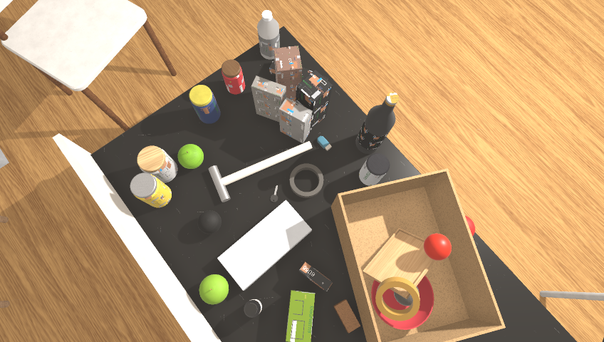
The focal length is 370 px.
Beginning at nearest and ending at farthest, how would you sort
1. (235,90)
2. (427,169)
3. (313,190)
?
1. (313,190)
2. (235,90)
3. (427,169)

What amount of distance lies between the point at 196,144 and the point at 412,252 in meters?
0.714

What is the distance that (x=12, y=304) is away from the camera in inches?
64.37

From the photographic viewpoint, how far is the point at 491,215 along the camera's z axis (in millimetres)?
1813

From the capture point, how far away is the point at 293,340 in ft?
3.056

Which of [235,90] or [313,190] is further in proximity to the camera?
[235,90]

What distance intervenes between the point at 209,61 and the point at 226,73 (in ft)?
3.270

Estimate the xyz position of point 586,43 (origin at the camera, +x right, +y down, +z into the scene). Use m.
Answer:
(1.615, -0.722, 2.112)

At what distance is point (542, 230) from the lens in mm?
1799

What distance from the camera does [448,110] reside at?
1966 millimetres

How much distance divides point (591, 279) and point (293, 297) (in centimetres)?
159.2

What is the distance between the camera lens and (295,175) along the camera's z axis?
1.128 meters

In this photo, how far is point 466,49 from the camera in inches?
81.77

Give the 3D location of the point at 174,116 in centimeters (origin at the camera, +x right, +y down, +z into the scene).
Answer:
(-40.3, -17.3, 118.0)

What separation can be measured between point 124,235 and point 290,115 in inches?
20.67

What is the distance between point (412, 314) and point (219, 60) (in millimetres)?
1615

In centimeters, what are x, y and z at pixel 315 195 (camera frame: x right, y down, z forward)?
(4.2, 7.4, 112.1)

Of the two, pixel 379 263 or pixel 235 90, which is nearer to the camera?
pixel 379 263

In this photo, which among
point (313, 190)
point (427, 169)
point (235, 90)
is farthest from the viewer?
point (427, 169)

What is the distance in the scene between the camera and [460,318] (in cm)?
103.1

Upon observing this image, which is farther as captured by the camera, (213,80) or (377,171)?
(213,80)

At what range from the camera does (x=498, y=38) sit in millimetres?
2105

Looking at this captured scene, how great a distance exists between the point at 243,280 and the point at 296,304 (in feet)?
0.526
